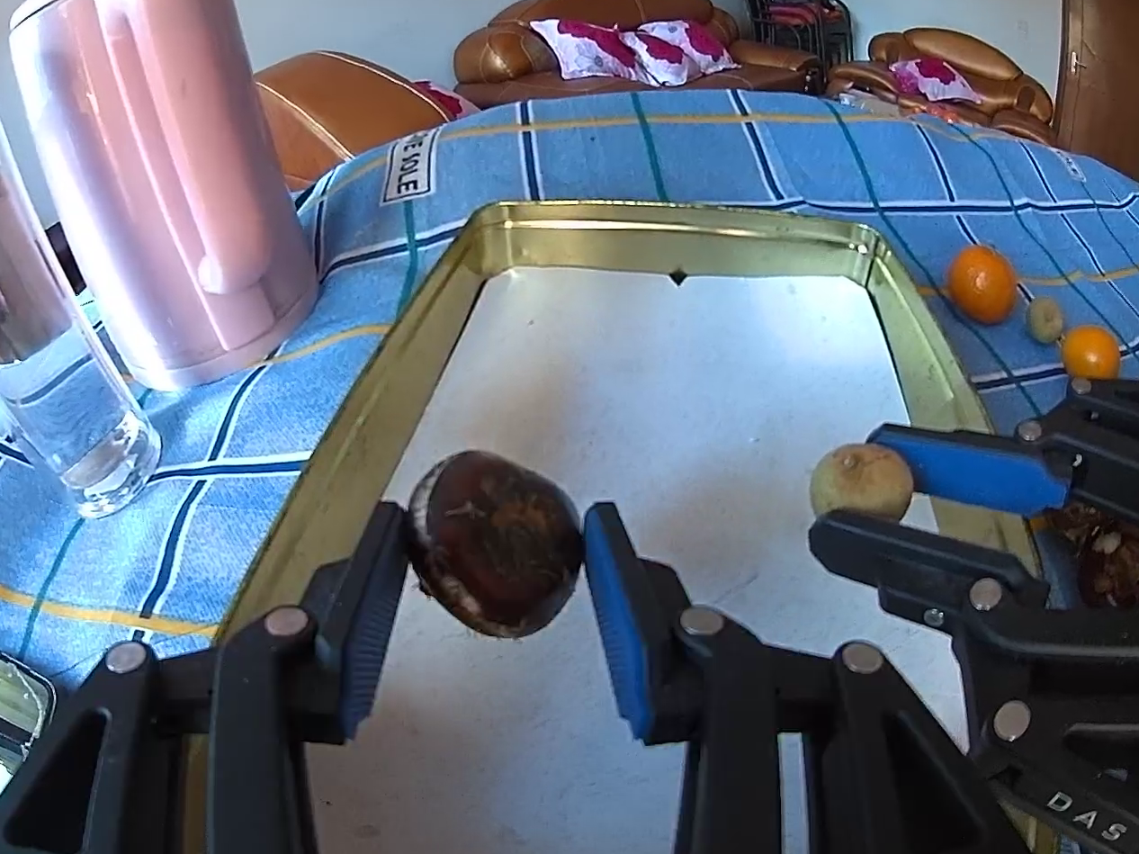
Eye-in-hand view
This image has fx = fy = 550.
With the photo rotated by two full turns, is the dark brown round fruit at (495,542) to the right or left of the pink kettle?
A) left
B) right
B
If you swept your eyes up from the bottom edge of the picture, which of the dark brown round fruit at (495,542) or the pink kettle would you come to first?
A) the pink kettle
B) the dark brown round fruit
B
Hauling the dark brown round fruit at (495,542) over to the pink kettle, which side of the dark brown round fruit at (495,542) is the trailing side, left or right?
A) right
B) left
A
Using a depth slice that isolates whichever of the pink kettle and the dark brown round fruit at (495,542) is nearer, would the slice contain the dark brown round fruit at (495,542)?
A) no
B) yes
B
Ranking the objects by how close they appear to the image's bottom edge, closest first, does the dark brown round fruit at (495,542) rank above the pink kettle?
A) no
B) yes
B
